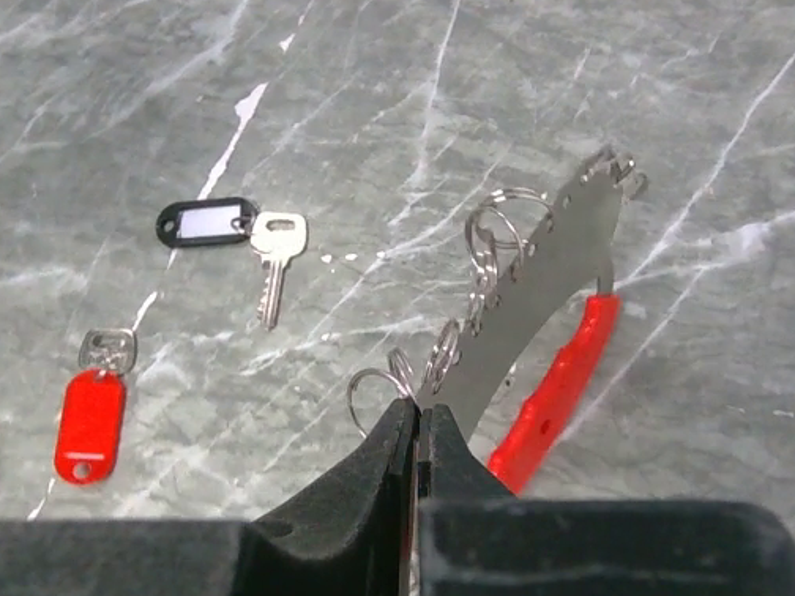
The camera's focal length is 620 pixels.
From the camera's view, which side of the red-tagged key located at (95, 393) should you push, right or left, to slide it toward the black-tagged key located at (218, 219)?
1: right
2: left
2
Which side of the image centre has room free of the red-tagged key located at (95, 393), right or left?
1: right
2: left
1
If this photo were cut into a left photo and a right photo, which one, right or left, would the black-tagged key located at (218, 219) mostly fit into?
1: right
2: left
2
